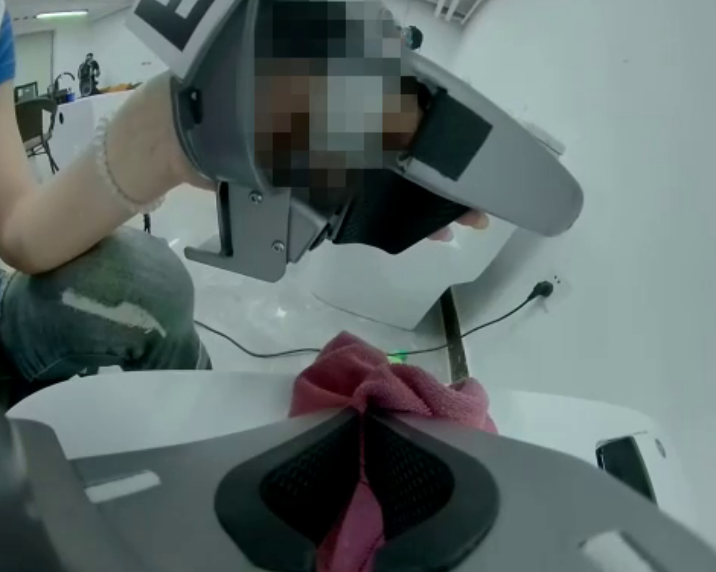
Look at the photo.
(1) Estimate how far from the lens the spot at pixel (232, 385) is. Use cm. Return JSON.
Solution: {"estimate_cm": 12.4}
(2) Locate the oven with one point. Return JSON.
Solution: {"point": null}
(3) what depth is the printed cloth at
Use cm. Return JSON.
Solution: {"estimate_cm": null}
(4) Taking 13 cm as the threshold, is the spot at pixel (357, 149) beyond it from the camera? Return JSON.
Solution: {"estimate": false}
